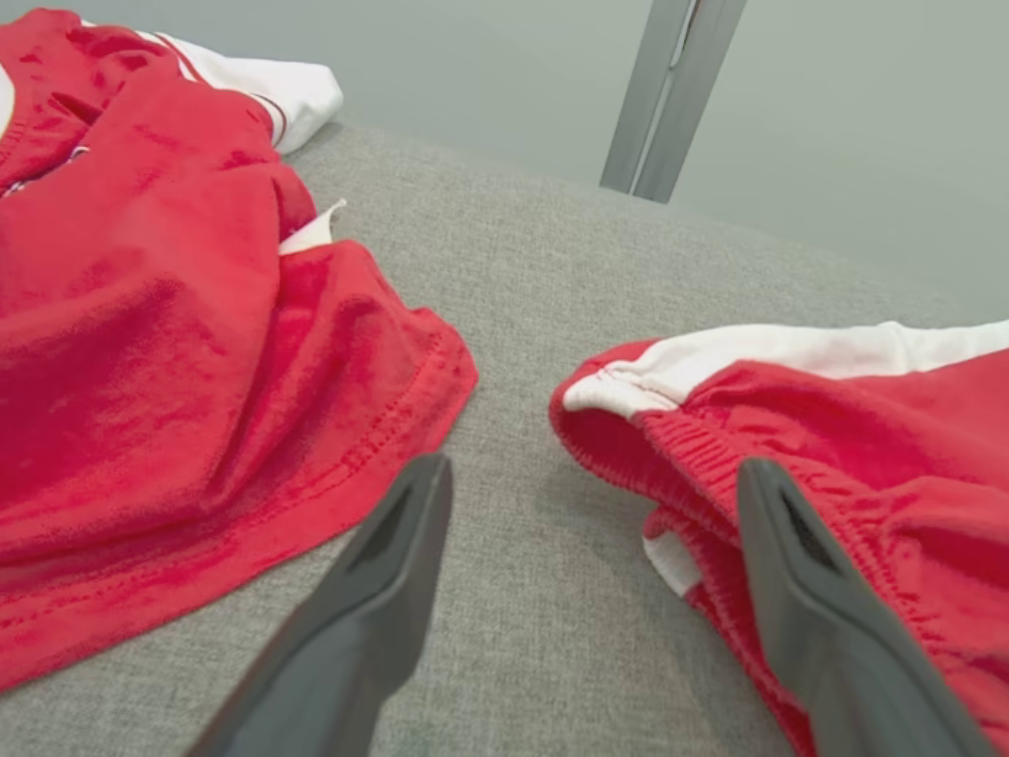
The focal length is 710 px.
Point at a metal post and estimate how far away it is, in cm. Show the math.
Location: (682, 57)
Endpoints: (640, 49), (717, 75)
Size in pixels = √((717 - 640)² + (75 - 49)²) = 81 px
True size ≈ 7.5 cm
Depth = focal length × true size / size in pixels = 710 × 7.5 / 81 = 65.7 cm
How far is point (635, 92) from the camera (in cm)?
65.6
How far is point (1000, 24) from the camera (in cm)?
61.9
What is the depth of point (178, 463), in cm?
14.7
